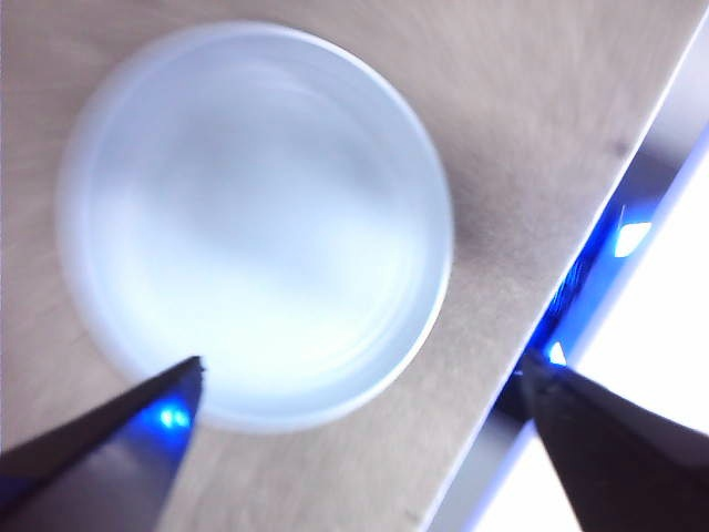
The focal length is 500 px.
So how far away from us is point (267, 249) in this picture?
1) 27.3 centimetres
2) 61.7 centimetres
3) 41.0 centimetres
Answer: 1) 27.3 centimetres
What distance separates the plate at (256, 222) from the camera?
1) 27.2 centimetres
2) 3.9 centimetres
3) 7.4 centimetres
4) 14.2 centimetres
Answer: 1) 27.2 centimetres
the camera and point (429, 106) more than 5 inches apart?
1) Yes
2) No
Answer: 1) Yes
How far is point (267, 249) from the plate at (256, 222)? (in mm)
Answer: 16 millimetres.
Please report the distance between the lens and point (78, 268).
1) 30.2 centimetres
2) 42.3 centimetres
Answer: 1) 30.2 centimetres
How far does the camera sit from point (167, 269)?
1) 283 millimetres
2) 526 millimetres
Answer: 1) 283 millimetres
